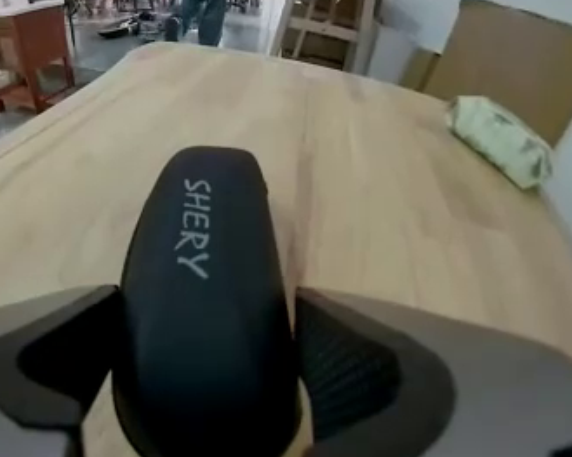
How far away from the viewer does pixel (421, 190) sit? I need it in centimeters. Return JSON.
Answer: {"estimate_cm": 25.6}
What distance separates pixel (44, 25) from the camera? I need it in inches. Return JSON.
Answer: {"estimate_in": 28.8}
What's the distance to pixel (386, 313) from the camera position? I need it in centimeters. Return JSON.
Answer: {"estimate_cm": 9.0}
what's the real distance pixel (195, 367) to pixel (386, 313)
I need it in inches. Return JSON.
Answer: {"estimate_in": 2.6}
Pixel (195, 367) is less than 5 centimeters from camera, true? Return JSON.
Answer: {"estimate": false}
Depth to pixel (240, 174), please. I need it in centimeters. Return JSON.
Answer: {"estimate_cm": 13.3}
